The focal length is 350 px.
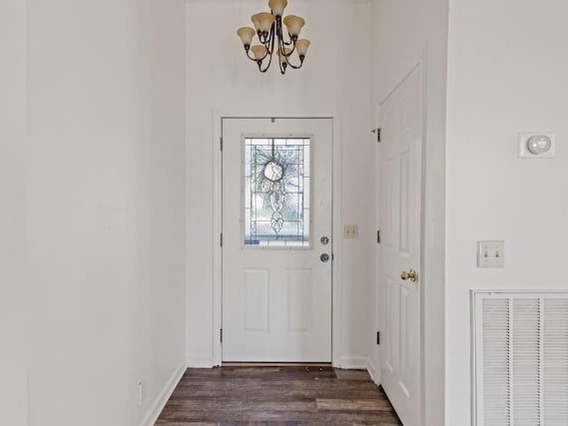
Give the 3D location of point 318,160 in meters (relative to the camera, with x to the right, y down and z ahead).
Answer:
(0.28, -0.43, 2.84)

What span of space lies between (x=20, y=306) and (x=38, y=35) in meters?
0.88

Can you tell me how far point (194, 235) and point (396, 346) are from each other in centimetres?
170

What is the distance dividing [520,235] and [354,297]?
1507mm

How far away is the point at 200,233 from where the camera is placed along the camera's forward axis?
2849 mm

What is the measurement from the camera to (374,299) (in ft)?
8.86

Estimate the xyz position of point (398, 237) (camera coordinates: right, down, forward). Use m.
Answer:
(0.71, 0.15, 2.19)

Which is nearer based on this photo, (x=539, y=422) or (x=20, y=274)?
(x=20, y=274)

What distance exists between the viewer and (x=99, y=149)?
1.48 metres

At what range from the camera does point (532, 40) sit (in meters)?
1.50

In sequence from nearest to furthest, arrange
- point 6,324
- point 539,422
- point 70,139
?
point 6,324 → point 70,139 → point 539,422

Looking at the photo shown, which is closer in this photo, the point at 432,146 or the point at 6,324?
the point at 6,324

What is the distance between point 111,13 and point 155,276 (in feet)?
4.65

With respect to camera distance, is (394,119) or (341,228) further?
(341,228)

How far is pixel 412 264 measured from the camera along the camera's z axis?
1.93 meters

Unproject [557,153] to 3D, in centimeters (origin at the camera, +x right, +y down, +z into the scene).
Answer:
(116, -25, 151)

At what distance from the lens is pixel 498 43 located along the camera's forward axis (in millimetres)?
1506

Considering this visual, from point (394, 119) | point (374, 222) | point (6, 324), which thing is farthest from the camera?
point (374, 222)

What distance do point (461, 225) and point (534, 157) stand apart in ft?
1.38

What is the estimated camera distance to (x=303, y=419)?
213cm

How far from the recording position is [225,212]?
9.39ft

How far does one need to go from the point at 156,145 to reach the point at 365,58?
1792 mm

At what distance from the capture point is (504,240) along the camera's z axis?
1517 millimetres
